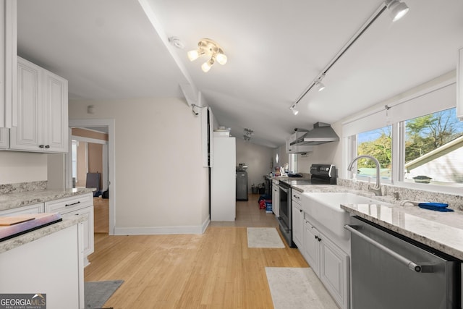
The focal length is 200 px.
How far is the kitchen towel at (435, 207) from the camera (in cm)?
131.3
